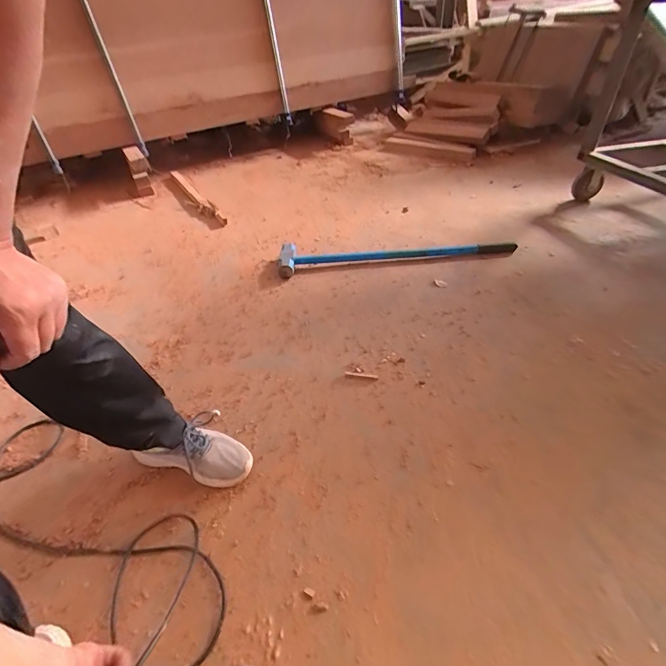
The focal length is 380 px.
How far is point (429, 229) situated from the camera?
1.61 metres

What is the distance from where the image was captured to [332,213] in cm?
167.6

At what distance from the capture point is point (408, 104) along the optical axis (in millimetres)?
2411

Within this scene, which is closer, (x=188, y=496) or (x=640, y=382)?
(x=188, y=496)

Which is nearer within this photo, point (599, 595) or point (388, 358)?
point (599, 595)

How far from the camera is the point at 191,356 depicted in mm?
1092

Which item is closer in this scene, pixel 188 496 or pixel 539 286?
pixel 188 496

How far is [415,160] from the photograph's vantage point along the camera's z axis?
202.8 centimetres

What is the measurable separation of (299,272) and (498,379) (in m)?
0.75

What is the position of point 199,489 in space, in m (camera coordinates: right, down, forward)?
(-0.278, 0.326, 0.786)

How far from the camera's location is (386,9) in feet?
5.86

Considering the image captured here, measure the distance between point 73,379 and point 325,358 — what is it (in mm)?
653

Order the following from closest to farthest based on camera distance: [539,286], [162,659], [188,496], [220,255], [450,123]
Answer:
[162,659] → [188,496] → [539,286] → [220,255] → [450,123]

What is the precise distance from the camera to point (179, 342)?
3.719ft

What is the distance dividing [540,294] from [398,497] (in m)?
0.85

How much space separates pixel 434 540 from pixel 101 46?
7.517 feet

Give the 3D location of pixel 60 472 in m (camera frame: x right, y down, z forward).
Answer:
(-0.595, 0.305, 0.825)

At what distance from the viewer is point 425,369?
39.73 inches

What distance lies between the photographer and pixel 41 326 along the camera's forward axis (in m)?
0.38

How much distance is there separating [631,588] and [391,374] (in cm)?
59.7

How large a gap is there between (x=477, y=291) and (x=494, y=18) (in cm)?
117.1

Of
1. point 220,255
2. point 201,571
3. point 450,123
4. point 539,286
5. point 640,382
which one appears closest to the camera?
point 201,571

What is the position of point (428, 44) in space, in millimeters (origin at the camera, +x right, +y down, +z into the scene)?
(516, -1558, 2040)
